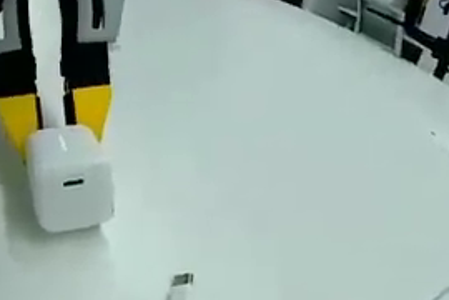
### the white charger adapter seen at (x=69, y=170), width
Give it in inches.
1.3

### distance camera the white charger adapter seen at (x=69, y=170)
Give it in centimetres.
13.4

